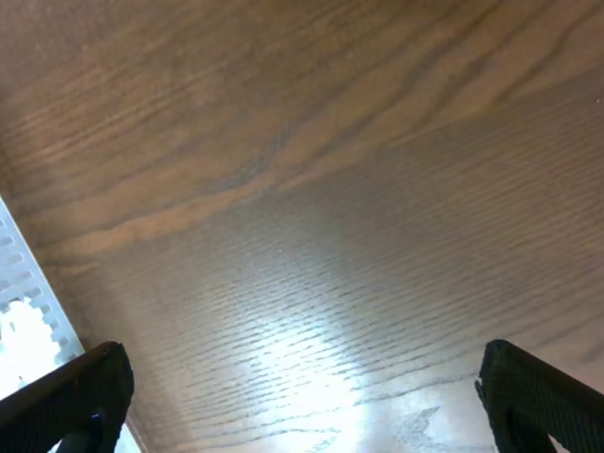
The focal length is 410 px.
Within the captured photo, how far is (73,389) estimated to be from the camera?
0.075 meters

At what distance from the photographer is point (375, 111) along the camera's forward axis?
0.821 ft

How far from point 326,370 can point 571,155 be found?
0.209 m

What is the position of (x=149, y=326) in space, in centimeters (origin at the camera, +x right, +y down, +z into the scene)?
(-11.2, 7.3, 29.8)

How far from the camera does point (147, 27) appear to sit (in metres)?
0.255

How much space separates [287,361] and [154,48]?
229mm

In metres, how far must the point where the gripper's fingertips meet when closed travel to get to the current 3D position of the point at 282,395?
0.221

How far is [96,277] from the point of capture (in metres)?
0.295

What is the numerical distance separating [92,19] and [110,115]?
6.0 cm

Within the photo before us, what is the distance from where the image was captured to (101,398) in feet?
0.277

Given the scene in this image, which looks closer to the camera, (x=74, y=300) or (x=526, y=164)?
(x=526, y=164)

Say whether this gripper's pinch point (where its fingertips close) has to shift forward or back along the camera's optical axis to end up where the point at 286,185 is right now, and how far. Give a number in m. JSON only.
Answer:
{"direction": "forward", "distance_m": 0.171}

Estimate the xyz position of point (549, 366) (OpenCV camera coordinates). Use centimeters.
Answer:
(4.7, 2.7, 7.8)

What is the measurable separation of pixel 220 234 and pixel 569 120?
226 millimetres

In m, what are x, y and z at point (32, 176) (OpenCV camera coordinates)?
(-0.191, -0.035, 0.285)

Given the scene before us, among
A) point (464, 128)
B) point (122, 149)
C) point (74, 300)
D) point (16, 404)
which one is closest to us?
point (16, 404)

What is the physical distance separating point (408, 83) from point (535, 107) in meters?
0.075

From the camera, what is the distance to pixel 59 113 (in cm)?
27.3

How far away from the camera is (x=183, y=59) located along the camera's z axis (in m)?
0.257

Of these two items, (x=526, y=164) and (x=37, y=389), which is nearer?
(x=37, y=389)

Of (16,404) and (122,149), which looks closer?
(16,404)

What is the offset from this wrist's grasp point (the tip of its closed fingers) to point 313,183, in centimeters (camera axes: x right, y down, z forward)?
(0.9, -6.2, 16.9)

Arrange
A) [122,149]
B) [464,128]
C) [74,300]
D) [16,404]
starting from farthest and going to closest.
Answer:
[74,300] → [122,149] → [464,128] → [16,404]

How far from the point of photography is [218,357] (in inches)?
11.69

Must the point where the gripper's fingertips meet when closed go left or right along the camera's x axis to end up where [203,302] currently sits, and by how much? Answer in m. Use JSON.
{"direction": "left", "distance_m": 0.069}

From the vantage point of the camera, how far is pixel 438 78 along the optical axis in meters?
0.242

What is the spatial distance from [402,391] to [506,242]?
12.4cm
